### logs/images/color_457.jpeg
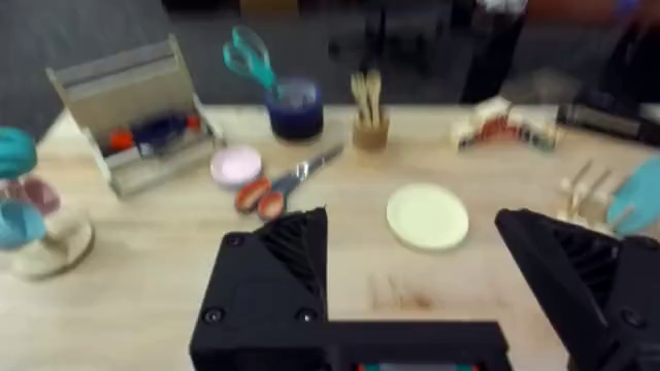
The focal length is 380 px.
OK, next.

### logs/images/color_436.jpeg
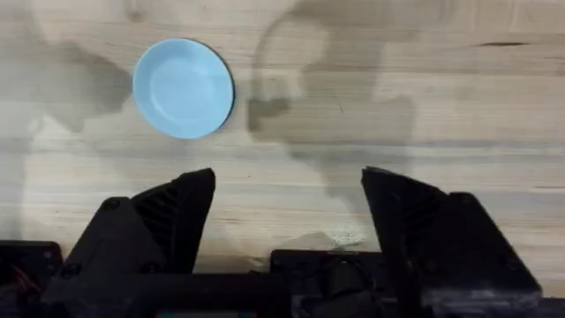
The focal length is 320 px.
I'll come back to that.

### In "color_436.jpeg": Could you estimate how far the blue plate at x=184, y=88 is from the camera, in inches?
14.7 inches

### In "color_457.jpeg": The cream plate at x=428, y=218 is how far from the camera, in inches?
21.3 inches

